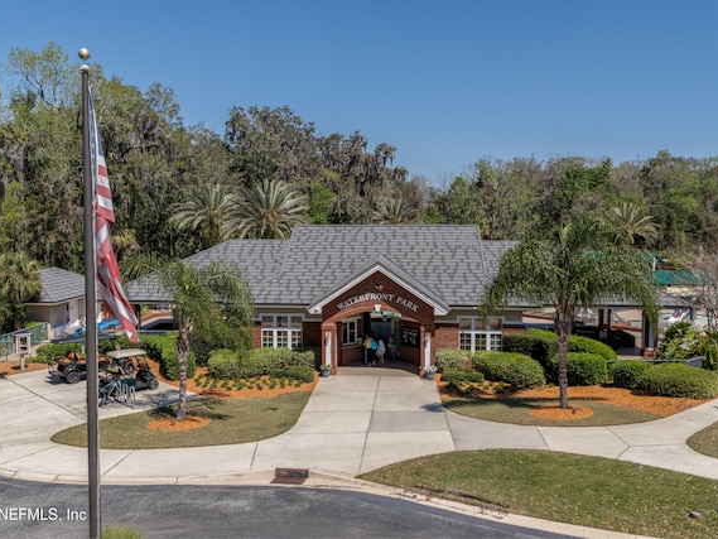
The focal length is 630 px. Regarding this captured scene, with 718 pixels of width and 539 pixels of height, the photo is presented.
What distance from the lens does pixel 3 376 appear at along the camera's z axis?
27.7 metres

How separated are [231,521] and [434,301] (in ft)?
52.9

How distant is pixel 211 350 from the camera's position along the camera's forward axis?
93.9ft

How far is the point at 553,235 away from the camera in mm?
21196

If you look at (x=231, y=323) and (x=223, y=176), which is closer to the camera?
(x=231, y=323)

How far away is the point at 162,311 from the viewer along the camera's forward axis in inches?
1985

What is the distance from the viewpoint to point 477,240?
32.9 meters

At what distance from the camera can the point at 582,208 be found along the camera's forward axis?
240ft

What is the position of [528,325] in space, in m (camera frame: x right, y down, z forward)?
(10.46, 3.44, 39.30)

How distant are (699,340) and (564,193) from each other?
53.0m

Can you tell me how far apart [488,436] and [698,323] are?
32382 mm

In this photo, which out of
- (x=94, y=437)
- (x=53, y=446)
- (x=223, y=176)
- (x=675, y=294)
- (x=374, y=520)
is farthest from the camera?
(x=223, y=176)

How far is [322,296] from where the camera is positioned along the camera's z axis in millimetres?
28106

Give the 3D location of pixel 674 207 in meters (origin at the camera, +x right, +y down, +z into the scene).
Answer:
(39.54, -7.75, 79.84)

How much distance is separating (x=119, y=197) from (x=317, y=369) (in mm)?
27765

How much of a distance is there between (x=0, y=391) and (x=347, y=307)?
571 inches

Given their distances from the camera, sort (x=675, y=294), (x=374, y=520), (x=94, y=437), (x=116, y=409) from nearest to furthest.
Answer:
(x=94, y=437)
(x=374, y=520)
(x=116, y=409)
(x=675, y=294)

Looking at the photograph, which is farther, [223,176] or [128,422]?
[223,176]

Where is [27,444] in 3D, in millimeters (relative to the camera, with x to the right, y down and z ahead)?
(-9798, 5177, 18545)

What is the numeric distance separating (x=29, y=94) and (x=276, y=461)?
4491 centimetres

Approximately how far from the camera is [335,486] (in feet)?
49.8

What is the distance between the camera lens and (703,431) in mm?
18917

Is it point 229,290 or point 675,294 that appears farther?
point 675,294
